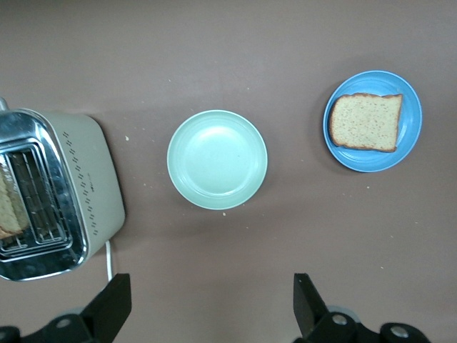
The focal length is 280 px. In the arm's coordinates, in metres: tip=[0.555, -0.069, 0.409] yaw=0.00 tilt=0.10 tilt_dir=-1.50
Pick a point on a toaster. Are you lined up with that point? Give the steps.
Toaster: pixel (58, 171)
Spot straight below the gripper: (224, 166)
Error right in the image ≈ -0.231 m
Error up in the image ≈ 0.028 m
Image right, in the arm's axes = (cos(yaw), sin(yaw)) = (cos(0.00), sin(0.00)) = (1.000, 0.000)
Image up, in the arm's axes = (-sin(yaw), cos(yaw)) = (0.000, 1.000)
Move = error right × image right + error up × image up = -0.231 × (1.000, 0.000) + 0.028 × (0.000, 1.000) = (-0.231, 0.028) m
New position = tip + move = (0.555, -0.069) + (-0.231, 0.028) = (0.324, -0.041) m
Length of the move = √((-0.231)² + 0.028²) = 0.233 m
Lined up (within 0.02 m)? 0.233 ≥ 0.02, so no
